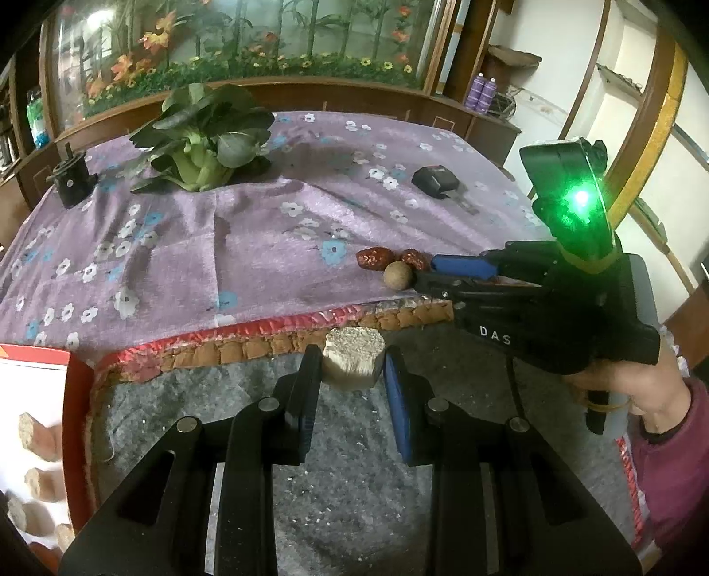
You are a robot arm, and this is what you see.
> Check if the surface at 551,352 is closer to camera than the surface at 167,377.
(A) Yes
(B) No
(A)
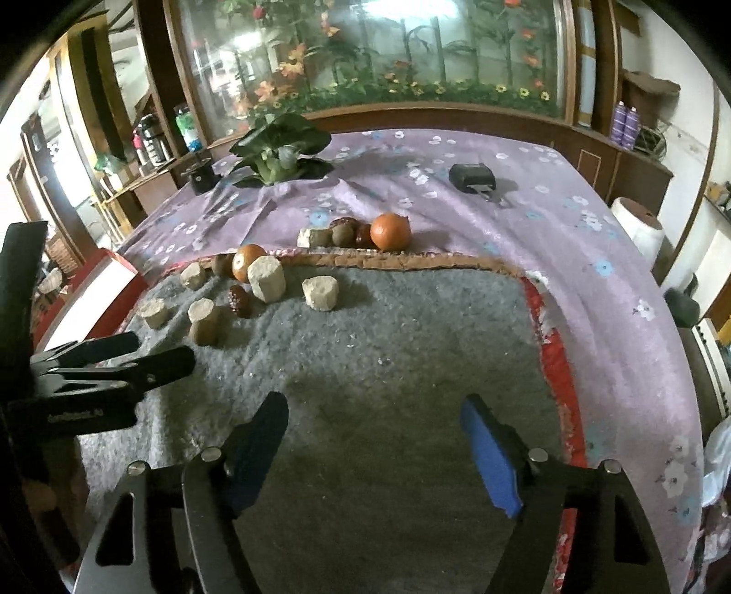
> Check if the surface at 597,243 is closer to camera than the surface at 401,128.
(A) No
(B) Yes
(B)
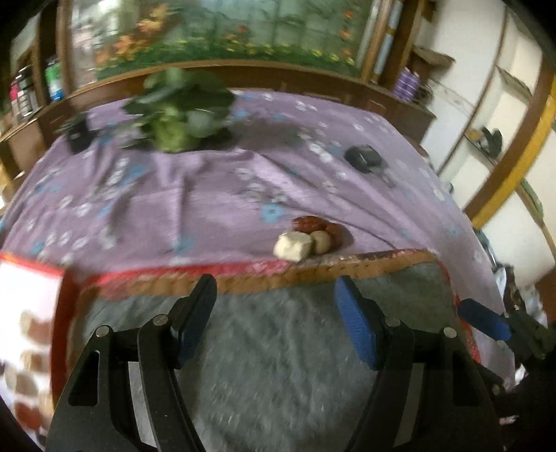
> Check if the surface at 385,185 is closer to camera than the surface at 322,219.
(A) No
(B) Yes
(A)
